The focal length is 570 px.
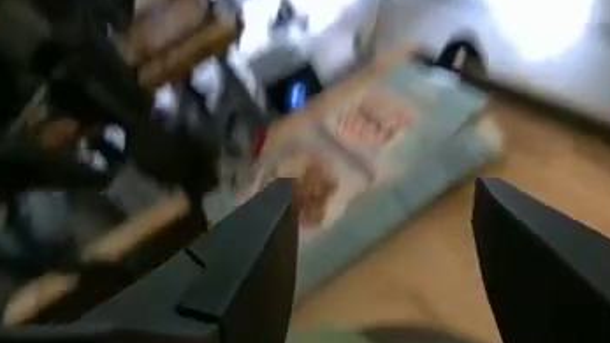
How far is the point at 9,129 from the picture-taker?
0.413 metres

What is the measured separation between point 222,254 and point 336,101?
574 millimetres

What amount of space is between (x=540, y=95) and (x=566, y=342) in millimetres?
536

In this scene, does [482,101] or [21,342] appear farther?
[482,101]

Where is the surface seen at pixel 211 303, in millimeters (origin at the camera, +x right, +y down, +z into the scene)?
(-10, 14, 66)

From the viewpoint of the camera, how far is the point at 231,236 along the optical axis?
0.271 feet

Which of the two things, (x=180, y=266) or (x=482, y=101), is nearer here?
(x=180, y=266)

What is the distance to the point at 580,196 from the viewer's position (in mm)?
459

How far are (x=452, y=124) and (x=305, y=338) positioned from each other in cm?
24.5

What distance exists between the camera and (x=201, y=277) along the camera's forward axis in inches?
2.82

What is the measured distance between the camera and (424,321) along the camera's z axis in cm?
44.6

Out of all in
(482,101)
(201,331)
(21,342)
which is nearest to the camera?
(21,342)

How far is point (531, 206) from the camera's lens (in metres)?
0.092

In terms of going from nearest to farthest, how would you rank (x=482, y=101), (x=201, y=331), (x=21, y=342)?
1. (x=21, y=342)
2. (x=201, y=331)
3. (x=482, y=101)

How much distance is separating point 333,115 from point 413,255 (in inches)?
7.66

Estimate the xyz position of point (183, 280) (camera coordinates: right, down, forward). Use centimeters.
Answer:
(-1.4, 1.3, 7.1)

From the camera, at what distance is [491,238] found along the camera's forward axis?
0.324 ft

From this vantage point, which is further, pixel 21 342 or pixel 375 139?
pixel 375 139

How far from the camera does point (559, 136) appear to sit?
20.42 inches

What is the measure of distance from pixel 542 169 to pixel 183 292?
484 millimetres

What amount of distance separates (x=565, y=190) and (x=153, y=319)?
0.468 m

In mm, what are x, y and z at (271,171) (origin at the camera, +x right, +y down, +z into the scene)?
(-34, -1, 616)

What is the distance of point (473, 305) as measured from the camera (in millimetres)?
436
